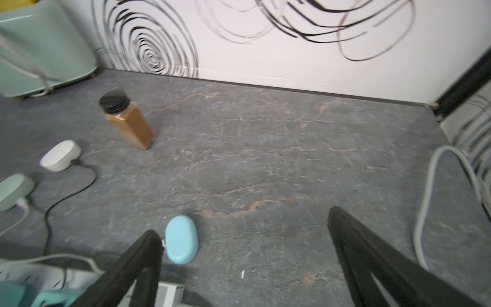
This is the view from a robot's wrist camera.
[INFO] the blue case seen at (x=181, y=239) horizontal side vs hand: Left
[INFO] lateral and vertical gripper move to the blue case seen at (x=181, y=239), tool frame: Left: 91 millimeters; down: 125 millimeters
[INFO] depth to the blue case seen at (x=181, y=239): 245 millimeters
